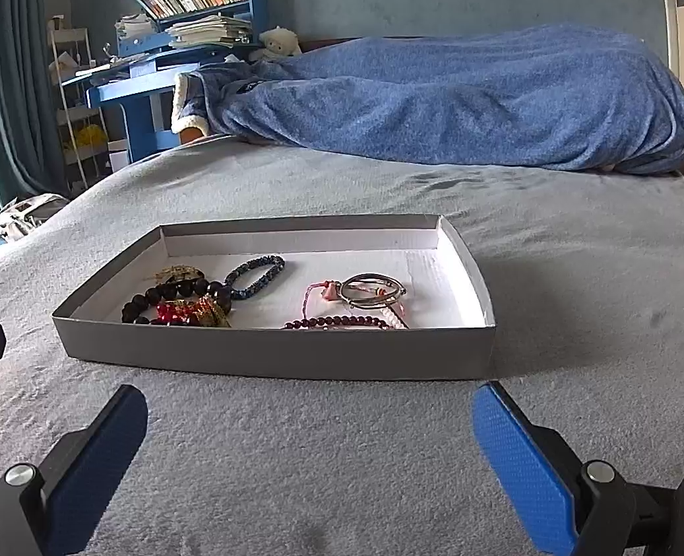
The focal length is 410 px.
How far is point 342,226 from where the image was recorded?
1.277ft

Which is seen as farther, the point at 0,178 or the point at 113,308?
the point at 0,178

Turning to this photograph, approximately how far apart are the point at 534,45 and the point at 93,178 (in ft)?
7.160

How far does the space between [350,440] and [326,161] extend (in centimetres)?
73.2

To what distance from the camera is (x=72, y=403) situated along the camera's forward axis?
0.207 m

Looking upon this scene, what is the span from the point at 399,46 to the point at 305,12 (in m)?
0.744

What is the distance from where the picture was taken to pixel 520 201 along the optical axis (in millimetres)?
546

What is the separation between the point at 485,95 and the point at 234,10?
1201mm

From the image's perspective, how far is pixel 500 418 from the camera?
0.097 m

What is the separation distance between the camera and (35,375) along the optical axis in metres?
0.227

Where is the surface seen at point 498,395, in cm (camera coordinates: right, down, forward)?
(4.3, 3.2, 10.1)

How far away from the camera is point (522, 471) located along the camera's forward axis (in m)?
0.080

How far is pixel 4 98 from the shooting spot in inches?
50.60

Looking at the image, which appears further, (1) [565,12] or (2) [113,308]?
(1) [565,12]

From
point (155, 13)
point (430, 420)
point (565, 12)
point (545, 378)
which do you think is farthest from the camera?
point (155, 13)

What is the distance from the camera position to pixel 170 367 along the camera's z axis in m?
0.238

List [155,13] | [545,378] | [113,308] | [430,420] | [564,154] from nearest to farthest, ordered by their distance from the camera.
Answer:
1. [430,420]
2. [545,378]
3. [113,308]
4. [564,154]
5. [155,13]

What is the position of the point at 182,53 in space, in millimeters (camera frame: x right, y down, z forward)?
(-557, -814, 1221)

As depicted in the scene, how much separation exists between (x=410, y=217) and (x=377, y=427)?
0.232 m

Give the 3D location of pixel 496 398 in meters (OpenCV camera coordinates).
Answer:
(0.042, 0.032, 0.102)

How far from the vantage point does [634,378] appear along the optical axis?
0.211 m

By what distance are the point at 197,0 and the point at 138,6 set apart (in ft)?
1.702

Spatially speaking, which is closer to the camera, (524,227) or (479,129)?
(524,227)
